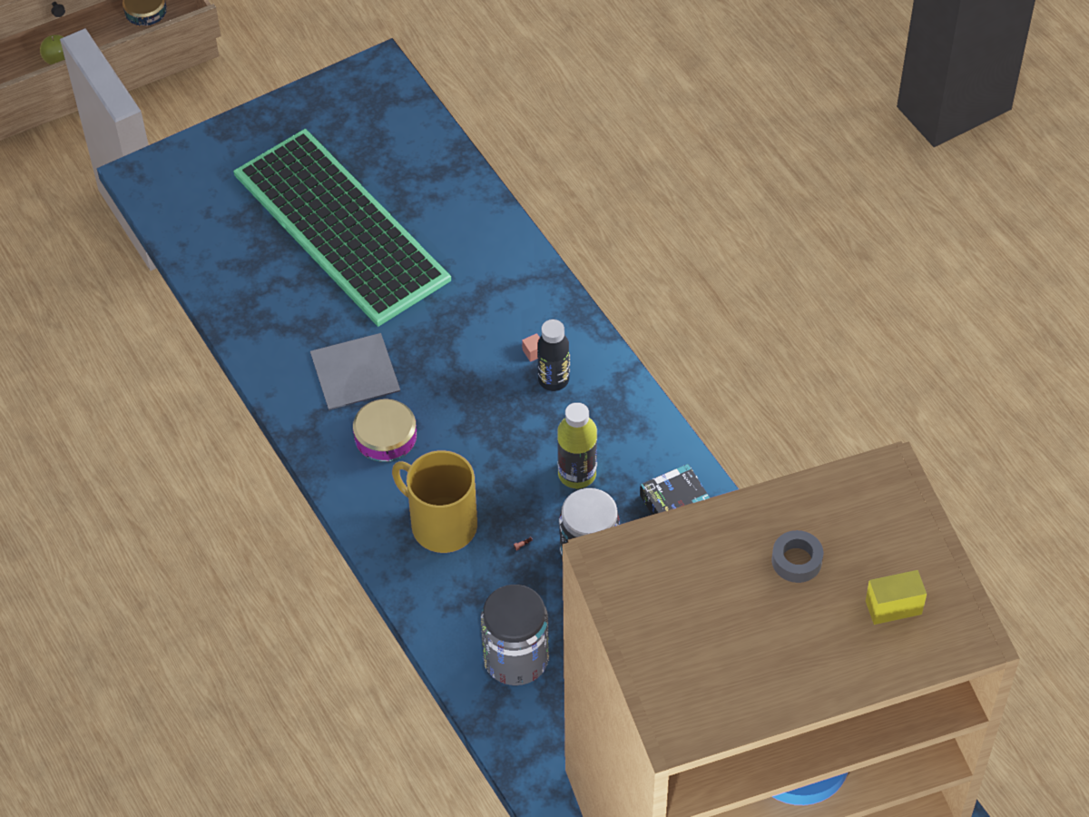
Prompt: How much distance separates the camera from the block at (896, 596)? No need to be exact.
Response: 2.5 metres

Prompt: checking depth order, the cube at (531, 347) or the spot at pixel (885, 678) nearer the camera?
Response: the spot at pixel (885, 678)

Prompt: How far is the mug at (440, 499) from where the picture was taken? No need to be exact.
Response: 3.3 metres

